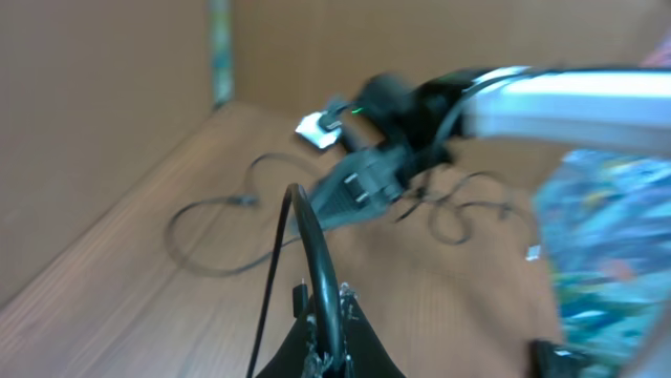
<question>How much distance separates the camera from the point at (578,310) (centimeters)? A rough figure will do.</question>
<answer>about 105 cm</answer>
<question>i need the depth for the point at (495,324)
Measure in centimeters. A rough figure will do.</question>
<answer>about 56 cm</answer>
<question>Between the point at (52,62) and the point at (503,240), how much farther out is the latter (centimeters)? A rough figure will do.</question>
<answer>about 27 cm</answer>
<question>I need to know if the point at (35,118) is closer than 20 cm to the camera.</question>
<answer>nope</answer>
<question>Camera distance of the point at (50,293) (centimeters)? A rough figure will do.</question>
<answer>about 48 cm</answer>
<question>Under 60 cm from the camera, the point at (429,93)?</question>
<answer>yep</answer>
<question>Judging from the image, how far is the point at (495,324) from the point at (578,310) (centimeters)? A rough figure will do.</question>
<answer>about 72 cm</answer>
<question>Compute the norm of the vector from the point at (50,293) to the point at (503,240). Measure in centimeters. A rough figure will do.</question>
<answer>about 78 cm</answer>
